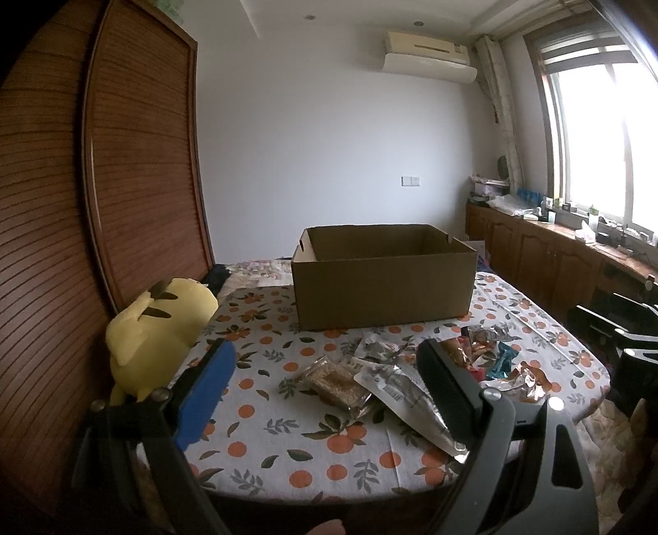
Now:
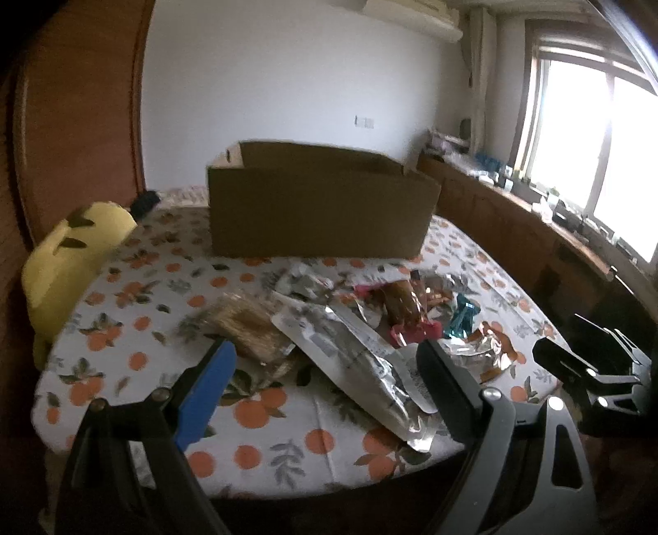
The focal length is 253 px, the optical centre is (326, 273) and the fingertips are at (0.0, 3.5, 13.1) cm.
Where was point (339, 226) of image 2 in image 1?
[399, 300]
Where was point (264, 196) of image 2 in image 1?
[339, 284]
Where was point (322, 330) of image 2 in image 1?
[392, 382]
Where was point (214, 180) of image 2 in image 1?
[297, 272]
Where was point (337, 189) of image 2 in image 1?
[395, 272]
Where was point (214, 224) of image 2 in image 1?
[299, 307]
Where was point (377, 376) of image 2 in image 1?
[432, 411]
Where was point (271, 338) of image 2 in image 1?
[354, 390]
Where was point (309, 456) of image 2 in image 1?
[382, 469]
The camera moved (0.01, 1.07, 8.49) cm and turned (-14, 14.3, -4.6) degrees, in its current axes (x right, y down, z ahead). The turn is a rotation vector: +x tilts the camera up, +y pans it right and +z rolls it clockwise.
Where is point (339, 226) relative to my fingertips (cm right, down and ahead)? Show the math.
Match in image 1: (399, 300)
Lens distortion: too large to triangulate
Depth ≈ 32.6 cm
Right of the camera = (x - centre x) × depth / focal length = (339 - 326) × 32.6 / 253 = 1.7 cm
Down from the camera = (y - centre y) × depth / focal length = (226 - 273) × 32.6 / 253 = -6.1 cm
Offset = (right, down, depth) - fingertips = (1.7, -6.1, 32.6) - (0.0, 3.5, 13.1) = (1.7, -9.6, 19.5) cm
Would closing now pinch that exact spot? no
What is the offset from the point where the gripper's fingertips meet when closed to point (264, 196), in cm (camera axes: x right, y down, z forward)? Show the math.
Match in image 1: (339, 284)
Lens distortion: too large to triangulate
Depth ≈ 28.3 cm
Right of the camera ≈ -7.3 cm
Down from the camera ≈ -9.0 cm
Offset = (right, down, depth) - fingertips = (-7.3, -9.0, 28.3) - (0.0, 3.5, 13.1) = (-7.3, -12.5, 15.2) cm
Would closing now pinch that exact spot? no
